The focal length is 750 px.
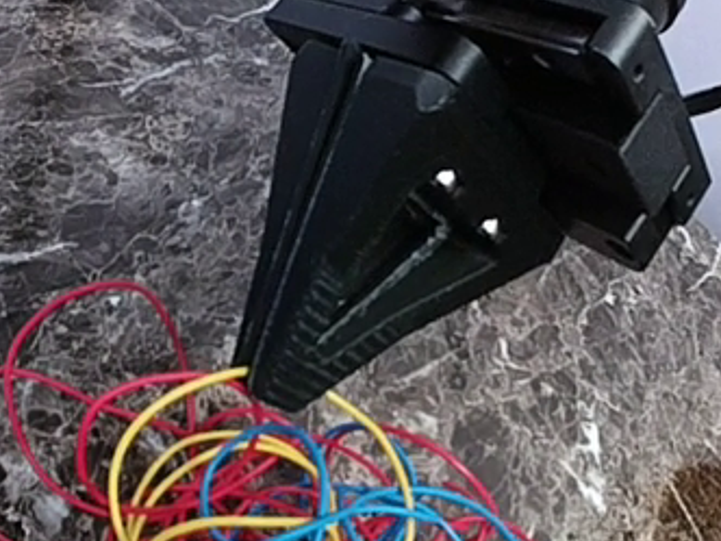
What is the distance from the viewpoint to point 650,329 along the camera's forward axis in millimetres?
372

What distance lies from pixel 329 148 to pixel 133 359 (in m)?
0.12

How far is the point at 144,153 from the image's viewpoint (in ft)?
0.95

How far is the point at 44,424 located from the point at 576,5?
0.18 m

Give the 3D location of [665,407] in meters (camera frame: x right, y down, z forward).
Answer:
(0.148, 0.066, 0.338)

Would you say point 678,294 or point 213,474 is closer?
point 213,474

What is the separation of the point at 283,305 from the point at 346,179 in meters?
0.03

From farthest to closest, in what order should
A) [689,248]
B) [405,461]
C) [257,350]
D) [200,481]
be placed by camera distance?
[689,248], [405,461], [200,481], [257,350]

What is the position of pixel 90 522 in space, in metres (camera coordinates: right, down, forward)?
(-0.076, 0.070, 0.191)

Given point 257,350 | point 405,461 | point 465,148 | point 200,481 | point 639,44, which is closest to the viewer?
point 639,44

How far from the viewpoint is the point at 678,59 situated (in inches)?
19.96

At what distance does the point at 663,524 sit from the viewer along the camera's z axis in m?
0.29

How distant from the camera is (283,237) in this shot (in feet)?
0.52

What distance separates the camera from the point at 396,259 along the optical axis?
0.16 metres

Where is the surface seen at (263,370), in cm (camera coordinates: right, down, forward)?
(-2.1, 2.2, 16.1)

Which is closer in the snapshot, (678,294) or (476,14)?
(476,14)

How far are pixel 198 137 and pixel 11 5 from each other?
11.7cm

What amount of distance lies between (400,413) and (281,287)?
0.12 metres

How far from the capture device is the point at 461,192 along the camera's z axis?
14.8cm

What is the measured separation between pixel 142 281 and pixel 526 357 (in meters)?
0.16

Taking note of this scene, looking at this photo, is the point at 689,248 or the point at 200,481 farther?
the point at 689,248

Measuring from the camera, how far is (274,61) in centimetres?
36.8

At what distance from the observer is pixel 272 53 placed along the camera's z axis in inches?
14.66
